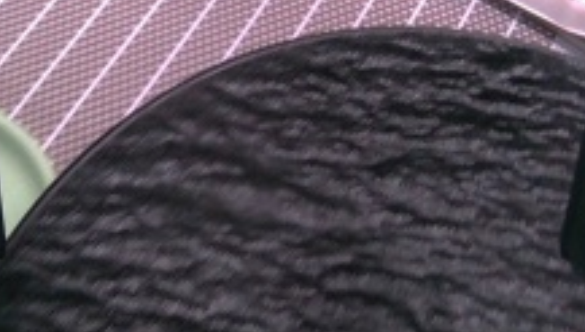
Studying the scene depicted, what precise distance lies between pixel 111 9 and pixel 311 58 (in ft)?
0.203

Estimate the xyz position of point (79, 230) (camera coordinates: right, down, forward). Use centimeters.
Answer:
(-4.5, 1.4, 12.2)

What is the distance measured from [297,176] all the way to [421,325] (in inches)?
1.67

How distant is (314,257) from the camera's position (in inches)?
5.34

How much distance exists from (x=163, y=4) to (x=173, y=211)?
0.066 meters

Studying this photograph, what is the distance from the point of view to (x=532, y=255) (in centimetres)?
14.3

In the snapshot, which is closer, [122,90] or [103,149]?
[103,149]

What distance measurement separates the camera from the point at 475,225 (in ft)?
0.468

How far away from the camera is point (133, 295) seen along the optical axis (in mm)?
125

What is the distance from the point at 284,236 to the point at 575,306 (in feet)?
0.219

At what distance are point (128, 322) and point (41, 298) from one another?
0.019 m

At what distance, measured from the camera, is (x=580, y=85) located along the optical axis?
0.146 meters

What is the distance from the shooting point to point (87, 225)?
0.402 ft

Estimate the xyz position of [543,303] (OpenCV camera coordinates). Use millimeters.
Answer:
(55, 30, 141)

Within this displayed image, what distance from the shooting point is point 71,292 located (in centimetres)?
12.0

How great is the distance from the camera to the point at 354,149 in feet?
0.459

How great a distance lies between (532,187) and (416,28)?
4.6cm

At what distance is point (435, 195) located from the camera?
14.2 cm

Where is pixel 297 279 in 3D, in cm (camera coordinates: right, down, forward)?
(0.1, 2.5, 13.4)
